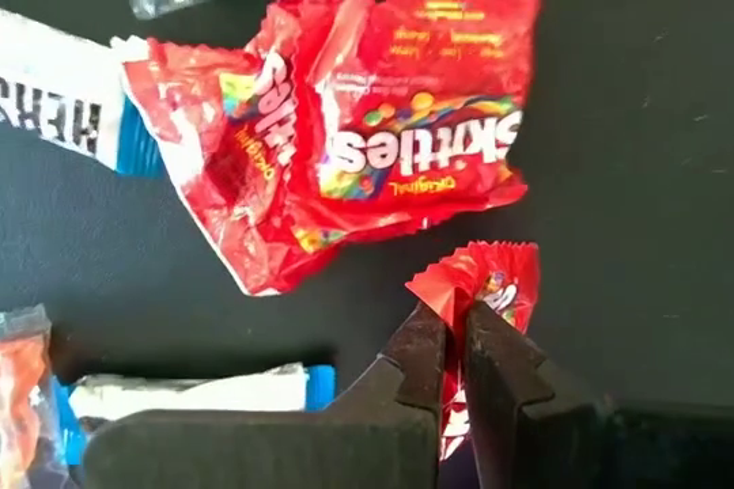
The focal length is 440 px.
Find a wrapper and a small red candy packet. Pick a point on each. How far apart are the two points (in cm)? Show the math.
Wrapper: at (46, 74), depth ≈ 11.2 cm
Small red candy packet: at (491, 272), depth ≈ 11.5 cm
Gap in the image plane ≈ 12.6 cm
Depth gap = 11.5 - 11.2 = 0.3 cm
Total distance = sqrt(gap in the image plane^2 + depth gap^2) = sqrt(12.6^2 + 0.3^2) = 12.6 cm
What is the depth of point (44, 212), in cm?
13.1
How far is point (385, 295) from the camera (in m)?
0.16
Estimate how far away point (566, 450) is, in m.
0.05
